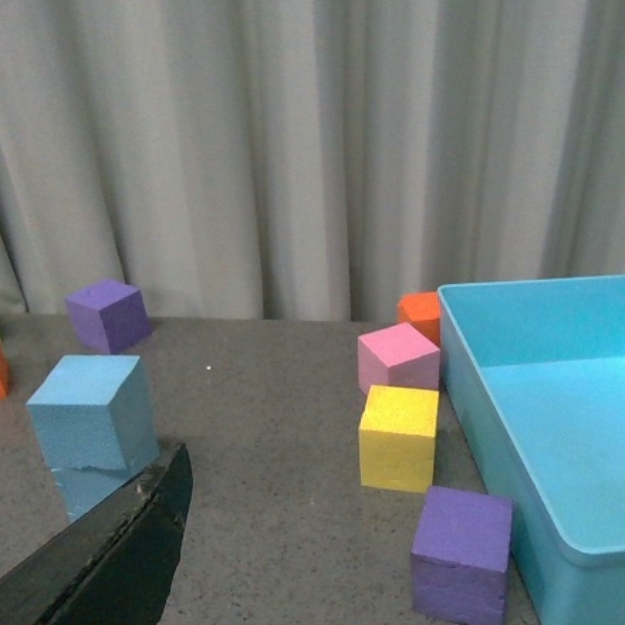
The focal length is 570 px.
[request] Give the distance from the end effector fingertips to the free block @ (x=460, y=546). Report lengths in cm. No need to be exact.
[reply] roughly 27 centimetres
